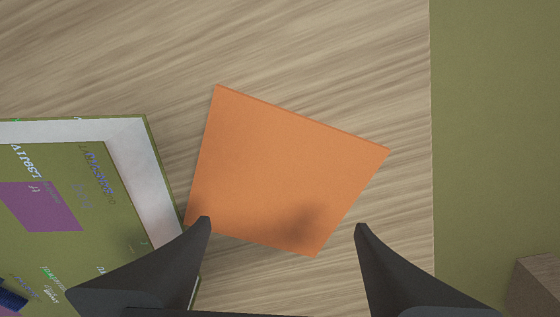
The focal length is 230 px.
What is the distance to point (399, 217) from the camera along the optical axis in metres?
0.164

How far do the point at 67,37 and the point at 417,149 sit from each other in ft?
0.626

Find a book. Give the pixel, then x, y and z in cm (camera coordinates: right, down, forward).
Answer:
(78, 205), at (-9.9, 2.3, 11.3)

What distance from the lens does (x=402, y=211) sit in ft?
0.527

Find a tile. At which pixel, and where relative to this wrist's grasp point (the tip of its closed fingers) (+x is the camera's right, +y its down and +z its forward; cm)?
(277, 174), offset (-0.3, -2.5, 2.5)

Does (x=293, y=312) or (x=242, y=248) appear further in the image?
(x=293, y=312)

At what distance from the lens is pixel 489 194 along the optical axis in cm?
93.3

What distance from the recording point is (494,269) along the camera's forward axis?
118.1 centimetres

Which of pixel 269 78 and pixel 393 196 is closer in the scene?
pixel 269 78

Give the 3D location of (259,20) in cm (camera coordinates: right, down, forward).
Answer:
(-0.9, -6.2, 10.3)

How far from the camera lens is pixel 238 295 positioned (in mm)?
215

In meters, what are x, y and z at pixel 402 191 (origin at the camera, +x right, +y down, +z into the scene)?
(0.081, 0.022, 0.152)

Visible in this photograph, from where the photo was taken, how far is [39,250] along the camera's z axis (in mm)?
130

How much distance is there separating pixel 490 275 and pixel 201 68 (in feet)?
5.669

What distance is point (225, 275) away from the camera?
19.9cm

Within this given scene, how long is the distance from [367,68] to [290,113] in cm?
4.4

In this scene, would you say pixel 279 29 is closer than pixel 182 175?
Yes

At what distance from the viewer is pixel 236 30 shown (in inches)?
4.13

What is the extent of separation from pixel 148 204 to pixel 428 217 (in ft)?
0.608
